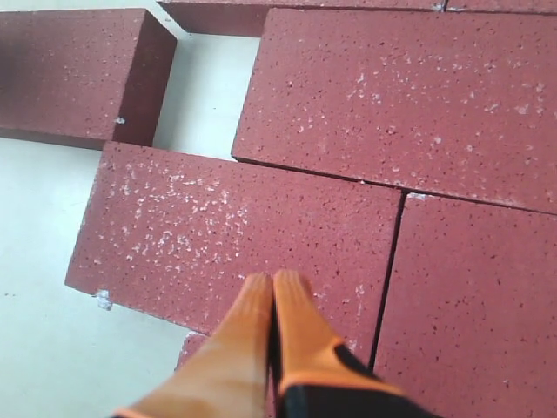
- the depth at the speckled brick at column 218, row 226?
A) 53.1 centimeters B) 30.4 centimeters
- B
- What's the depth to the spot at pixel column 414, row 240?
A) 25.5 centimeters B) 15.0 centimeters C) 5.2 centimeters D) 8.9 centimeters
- A
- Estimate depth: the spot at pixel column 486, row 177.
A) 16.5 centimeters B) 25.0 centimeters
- B
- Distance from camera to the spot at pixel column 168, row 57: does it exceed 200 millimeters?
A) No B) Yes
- B
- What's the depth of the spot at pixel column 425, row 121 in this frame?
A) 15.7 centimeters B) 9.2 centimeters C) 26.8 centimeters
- C
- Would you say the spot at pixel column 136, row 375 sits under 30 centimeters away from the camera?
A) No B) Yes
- A
